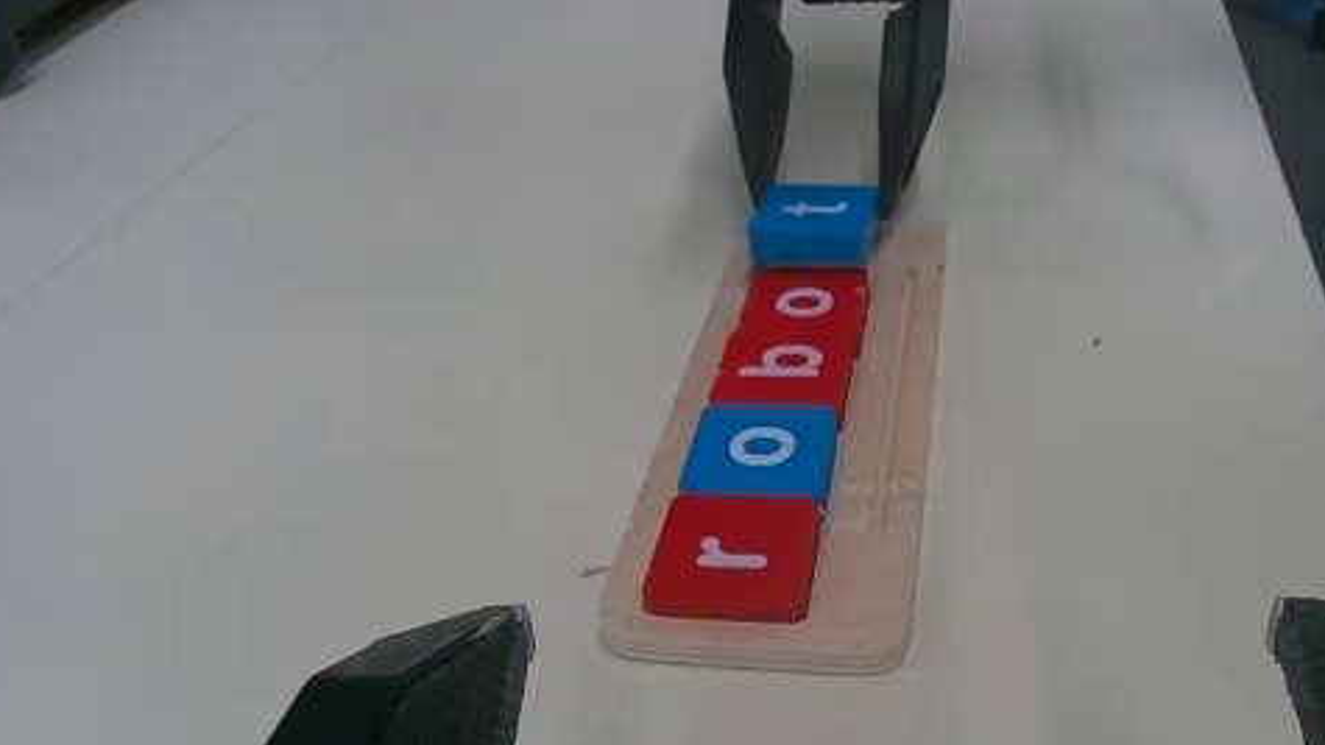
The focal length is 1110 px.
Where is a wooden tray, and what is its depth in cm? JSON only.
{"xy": [863, 595], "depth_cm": 21.1}
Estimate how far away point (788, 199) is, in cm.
30.1
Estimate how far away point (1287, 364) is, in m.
0.261
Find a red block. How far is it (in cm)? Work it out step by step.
Location: (735, 559)
Edge pixels: (655, 556), (816, 560)
Apparent size = sqrt((816 - 655)**2 + (560 - 556)**2) = 161 px
Actual size ~ 3.2 cm
Depth = focal length * actual size / apparent size = 1110 * 3.2 / 161 = 22.1 cm
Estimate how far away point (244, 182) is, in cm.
38.2
